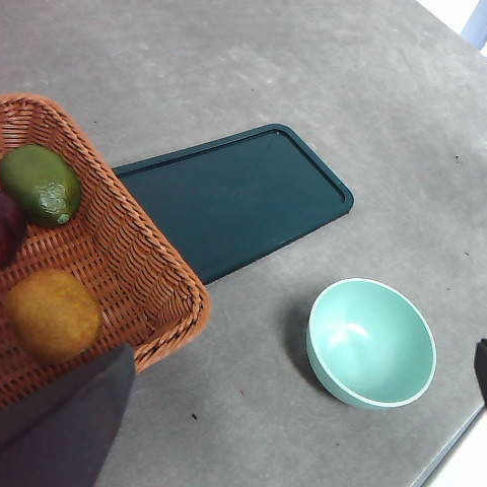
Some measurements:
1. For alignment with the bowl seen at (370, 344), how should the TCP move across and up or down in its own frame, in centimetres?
It's 6.2 cm right and 18.0 cm down.
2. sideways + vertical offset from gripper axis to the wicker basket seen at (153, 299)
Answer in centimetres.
It's 13.0 cm left and 10.9 cm down.
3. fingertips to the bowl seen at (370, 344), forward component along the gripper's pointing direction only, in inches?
Roughly 11.2 in.
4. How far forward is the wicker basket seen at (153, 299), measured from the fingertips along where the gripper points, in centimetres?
Approx. 24.2 cm.
